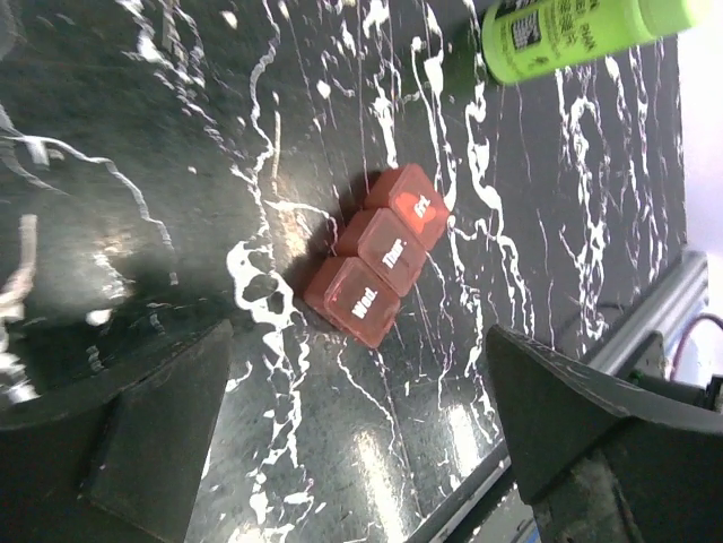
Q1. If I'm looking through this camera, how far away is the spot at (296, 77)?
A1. 0.195 m

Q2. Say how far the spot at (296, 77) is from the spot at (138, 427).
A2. 0.161 m

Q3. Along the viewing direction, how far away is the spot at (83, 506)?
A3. 0.071 m

